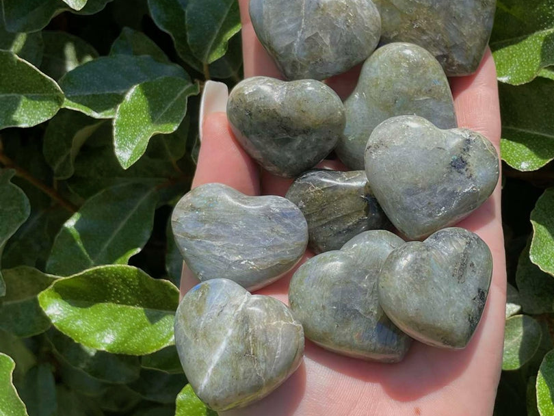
1. Next: overall length of the labradorite heart at <238, 235>. No need to be exact.
35 mm
2. In this picture, how far from the camera is the labradorite heart at <238, 235>? No need to be exact.
317 mm
3. width check, the small labradorite heart at <428, 172> vs 10 mm: is it wider
Answer yes or no.
Yes
4. So how far away from us is the small labradorite heart at <428, 172> in this picture? No need to be exact.
317 mm
